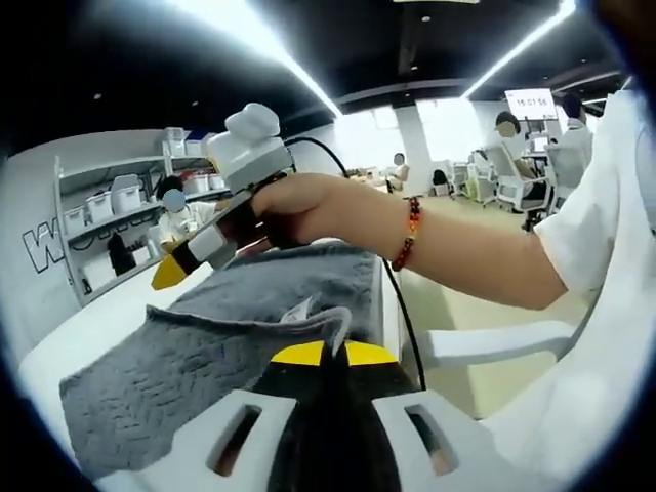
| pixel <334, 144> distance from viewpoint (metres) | 5.4 |
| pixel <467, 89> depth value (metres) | 3.5 |
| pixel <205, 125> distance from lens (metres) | 3.1 |
